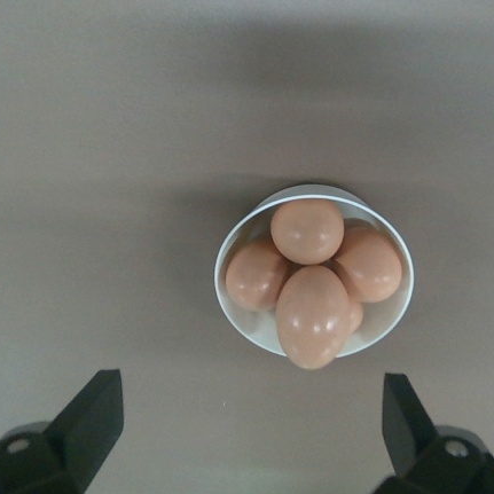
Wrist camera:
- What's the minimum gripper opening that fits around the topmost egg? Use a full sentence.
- The real width of the topmost egg is roughly 4.9 cm.
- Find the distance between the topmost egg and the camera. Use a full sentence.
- The topmost egg lies at roughly 24.1 cm from the camera.
